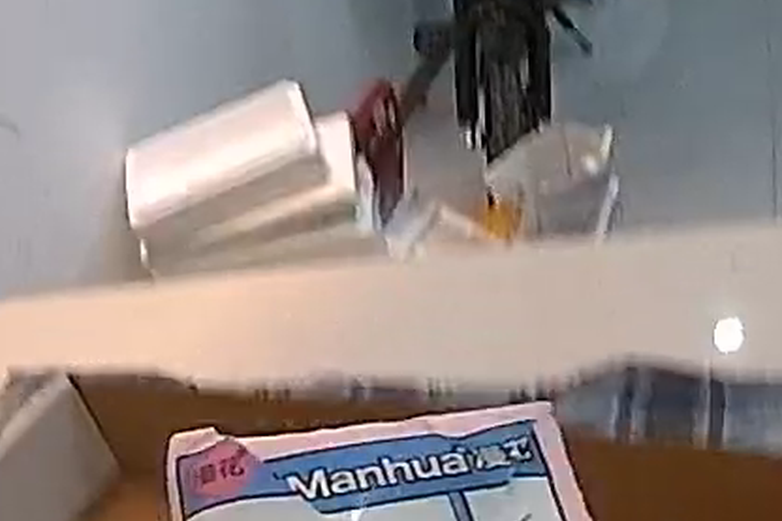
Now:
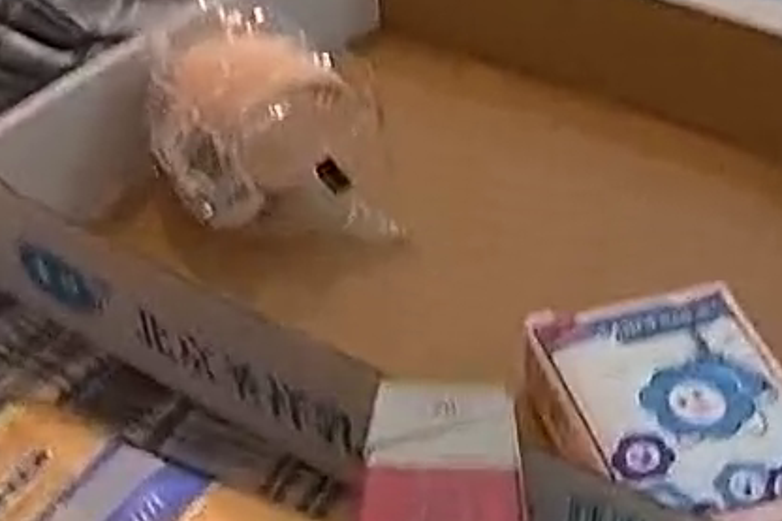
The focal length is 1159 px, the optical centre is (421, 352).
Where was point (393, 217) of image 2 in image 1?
out of view
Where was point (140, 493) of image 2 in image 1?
out of view
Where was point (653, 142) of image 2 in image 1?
out of view
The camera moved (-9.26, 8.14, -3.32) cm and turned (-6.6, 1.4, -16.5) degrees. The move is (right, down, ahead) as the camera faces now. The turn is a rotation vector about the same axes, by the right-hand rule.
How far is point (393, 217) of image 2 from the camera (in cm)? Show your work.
In image 1: out of view, so can't triangulate
Depth ~ 31.5 cm
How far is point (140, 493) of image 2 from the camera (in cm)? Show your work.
In image 1: out of view, so can't triangulate
Depth ~ 21.3 cm
